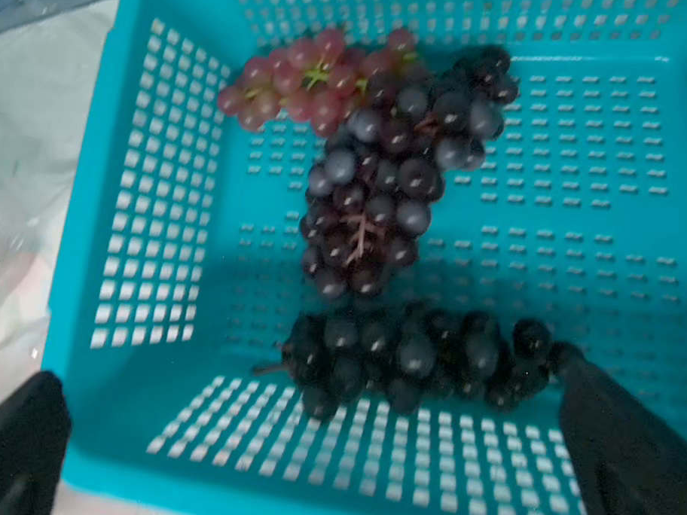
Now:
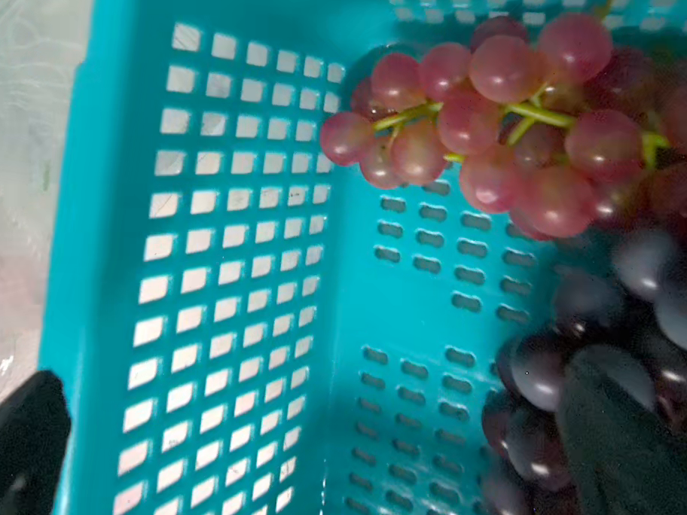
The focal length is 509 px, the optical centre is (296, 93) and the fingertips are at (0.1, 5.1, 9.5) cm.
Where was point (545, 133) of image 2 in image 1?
[321, 84]
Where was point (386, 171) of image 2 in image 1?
[252, 118]
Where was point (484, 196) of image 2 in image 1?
[301, 113]
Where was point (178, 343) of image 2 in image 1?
[139, 195]
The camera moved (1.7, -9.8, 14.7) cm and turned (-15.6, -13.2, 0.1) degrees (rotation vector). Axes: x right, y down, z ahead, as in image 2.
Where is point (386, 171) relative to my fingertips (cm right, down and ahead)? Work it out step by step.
Same point in image 1: (252, 118)
Lens distortion: small
Corrected for the turn = (252, 118) rotated by (15.6, 13.2, -0.1) degrees = (371, -24)
Parallax in y = -24 - 171 = -195 px
Pixels from centre = -24 - 93 = -117 px
Depth = (focal length * move down - pixels from centre * move ahead) / parallax = (509 * (-9.8) - (-117) * 14.7) / (-195) = (-4988.2 - (-1719.9)) / (-195) = -3268.3 / (-195) = 16.8 cm
Right of the camera: about 3.0 cm
Down from the camera: about 2.4 cm
From the fingertips = (right, down, depth) - fingertips = (3.0, 2.4, 16.8) - (0.1, 5.1, 9.5) = (2.9, -2.7, 7.3) cm
Would closing now pinch that exact spot? no
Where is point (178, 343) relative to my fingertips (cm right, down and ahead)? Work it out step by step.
Same point in image 1: (139, 195)
Lens distortion: small
Corrected for the turn = (139, 195) rotated by (15.6, 13.2, -0.1) degrees = (263, 53)
Parallax in y = 53 - 343 = -290 px
Pixels from centre = 53 - 93 = -40 px
Depth = (focal length * move down - pixels from centre * move ahead) / parallax = (509 * (-9.8) - (-40) * 14.7) / (-290) = (-4988.2 - (-588)) / (-290) = -4400.2 / (-290) = 15.2 cm
Right of the camera: about -3.5 cm
Down from the camera: about 7.0 cm
From the fingertips = (right, down, depth) - fingertips = (-3.5, 7.0, 15.2) - (0.1, 5.1, 9.5) = (-3.6, 1.9, 5.7) cm
Would closing now pinch that exact spot? no
